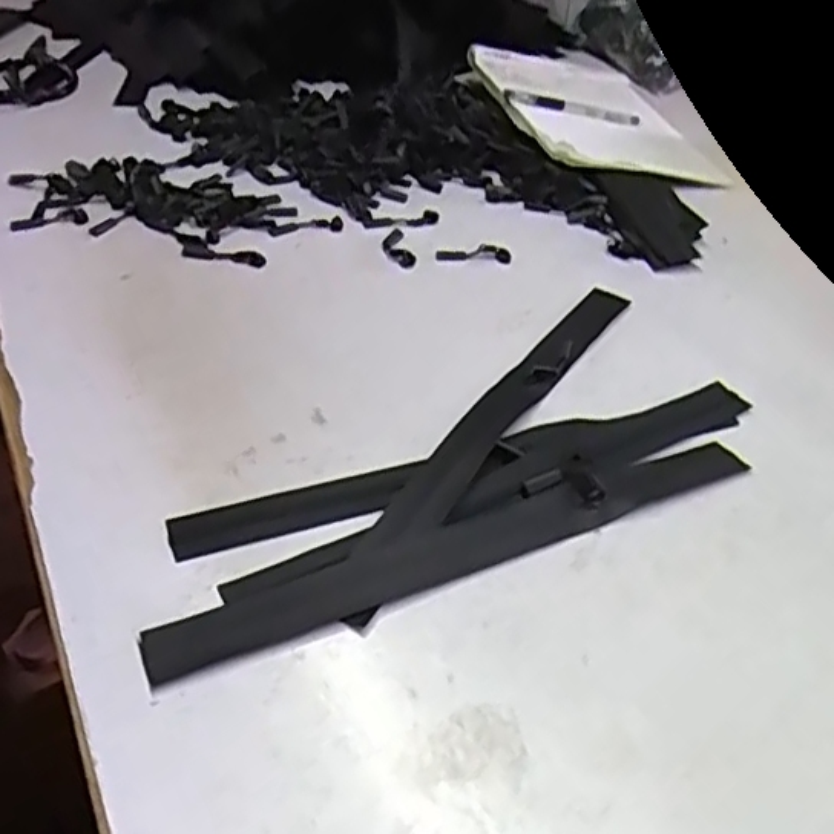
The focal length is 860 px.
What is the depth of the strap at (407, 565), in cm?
46.6
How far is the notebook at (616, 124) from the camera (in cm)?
90.8
